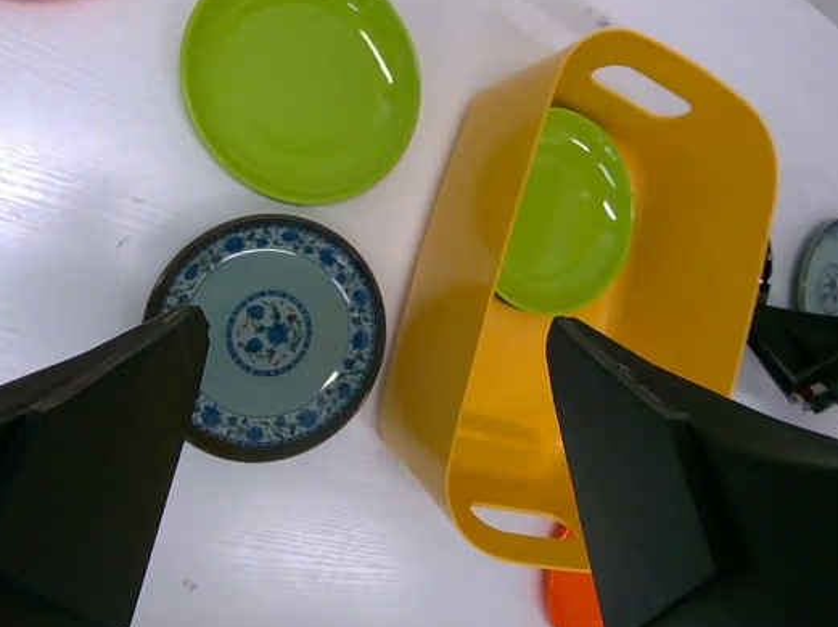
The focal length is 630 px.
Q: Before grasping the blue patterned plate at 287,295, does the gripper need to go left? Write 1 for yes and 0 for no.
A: 1
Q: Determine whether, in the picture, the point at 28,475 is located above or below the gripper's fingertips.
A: Below.
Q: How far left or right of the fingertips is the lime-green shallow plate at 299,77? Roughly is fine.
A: 6cm to the left.
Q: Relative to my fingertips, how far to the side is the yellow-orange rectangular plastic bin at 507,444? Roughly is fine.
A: 9cm to the right.
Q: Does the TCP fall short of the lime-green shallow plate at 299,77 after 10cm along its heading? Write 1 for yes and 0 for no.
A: 1
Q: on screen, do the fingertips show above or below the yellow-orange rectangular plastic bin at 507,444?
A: Above.
